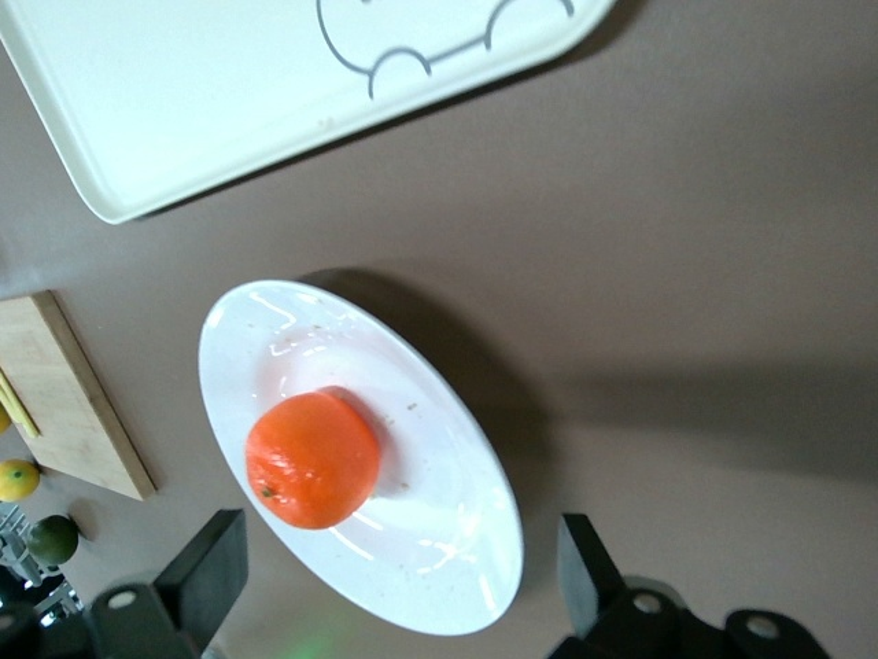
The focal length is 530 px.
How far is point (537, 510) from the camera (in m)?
0.254
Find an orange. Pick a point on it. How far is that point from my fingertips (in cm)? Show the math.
Where the fingertips would meet: at (407, 525), depth ≈ 16.4 cm
Orange: at (312, 449), depth ≈ 25.0 cm
Ahead = object depth - fingertip depth = 25.0 - 16.4 = 8.6 cm
Right of the fingertips ≈ -5.1 cm
Down from the fingertips ≈ -0.4 cm
Straight-line distance = √(ahead² + right² + down²) = √(8.6² + (-5.1)² + (-0.4)²) = 10.0 cm
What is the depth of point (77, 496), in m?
0.756
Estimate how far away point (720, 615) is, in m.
0.218
